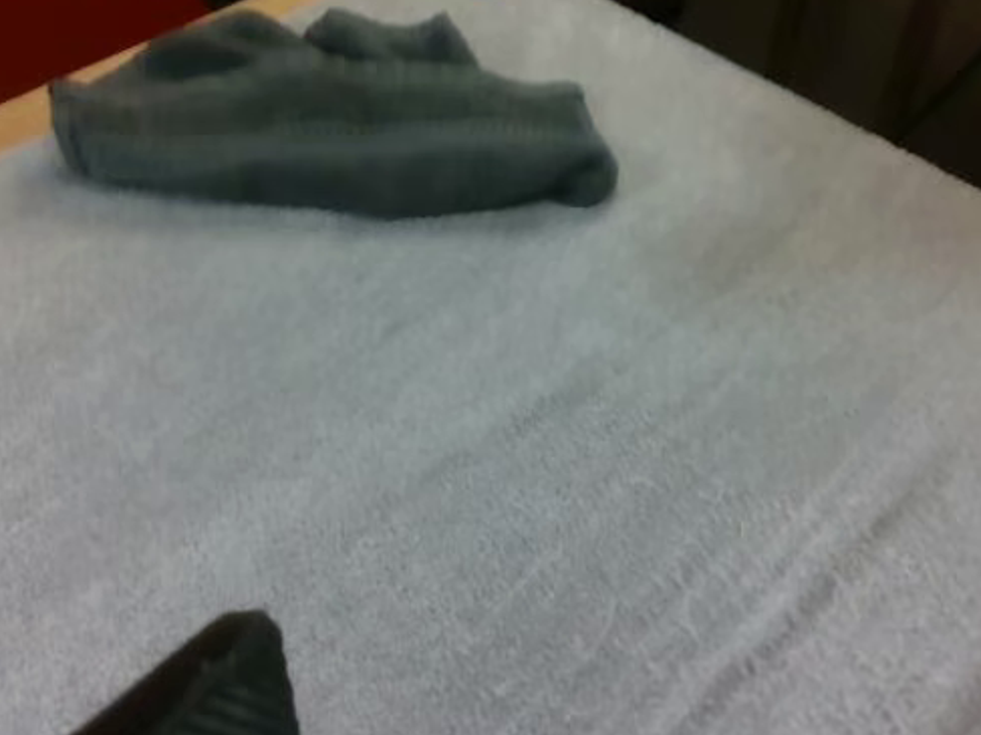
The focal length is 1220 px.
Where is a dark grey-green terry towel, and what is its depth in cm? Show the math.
Pixel: (365, 117)
Endpoints: (52, 101), (592, 123)
Apparent size = √((592 − 52)² + (123 − 101)²) = 540 px
True size ≈ 25.7 cm
Depth = focal length × true size / apparent size = 1220 × 25.7 / 540 = 58.1 cm
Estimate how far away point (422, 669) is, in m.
0.43
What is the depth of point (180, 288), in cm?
54.5
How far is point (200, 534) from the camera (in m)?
0.46
